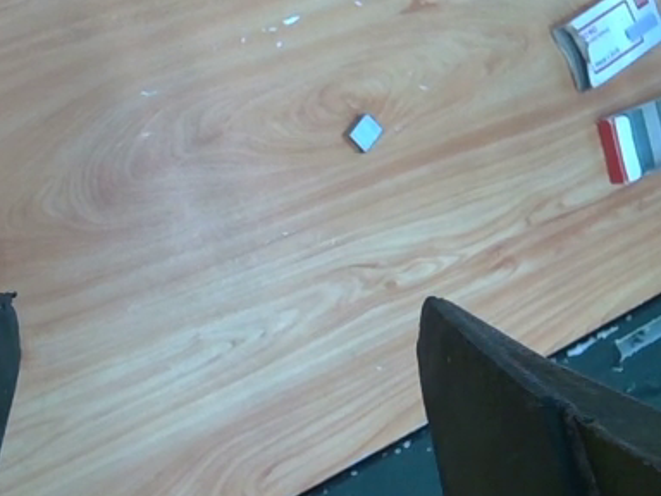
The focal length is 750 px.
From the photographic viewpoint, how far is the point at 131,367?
31.5 centimetres

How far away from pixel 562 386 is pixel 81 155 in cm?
24.6

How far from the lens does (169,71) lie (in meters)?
0.32

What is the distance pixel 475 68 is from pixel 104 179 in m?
0.21

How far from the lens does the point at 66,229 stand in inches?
11.79

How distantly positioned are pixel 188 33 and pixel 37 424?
18.1 centimetres

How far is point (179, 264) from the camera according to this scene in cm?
32.4

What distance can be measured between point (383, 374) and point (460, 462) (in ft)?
0.82

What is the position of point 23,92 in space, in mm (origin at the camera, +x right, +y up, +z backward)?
(-126, 64, -289)

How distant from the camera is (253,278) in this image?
34.2 centimetres

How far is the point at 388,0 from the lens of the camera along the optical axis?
374 millimetres

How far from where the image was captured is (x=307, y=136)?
354 mm

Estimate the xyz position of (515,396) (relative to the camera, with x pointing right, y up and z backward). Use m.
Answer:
(0.024, -0.020, -0.105)

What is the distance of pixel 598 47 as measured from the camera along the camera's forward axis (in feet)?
1.40

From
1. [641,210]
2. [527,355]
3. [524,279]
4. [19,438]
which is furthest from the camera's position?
[641,210]

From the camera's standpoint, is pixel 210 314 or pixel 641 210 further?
pixel 641 210

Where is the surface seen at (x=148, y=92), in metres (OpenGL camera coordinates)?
(-0.080, 0.068, -0.315)

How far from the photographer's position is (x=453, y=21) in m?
0.39

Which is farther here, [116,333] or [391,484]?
[391,484]

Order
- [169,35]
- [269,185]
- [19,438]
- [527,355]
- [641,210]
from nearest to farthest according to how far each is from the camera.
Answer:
[527,355] → [19,438] → [169,35] → [269,185] → [641,210]

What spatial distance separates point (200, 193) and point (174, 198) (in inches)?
0.49

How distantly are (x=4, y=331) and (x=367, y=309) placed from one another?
253 mm

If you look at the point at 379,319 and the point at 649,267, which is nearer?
the point at 379,319
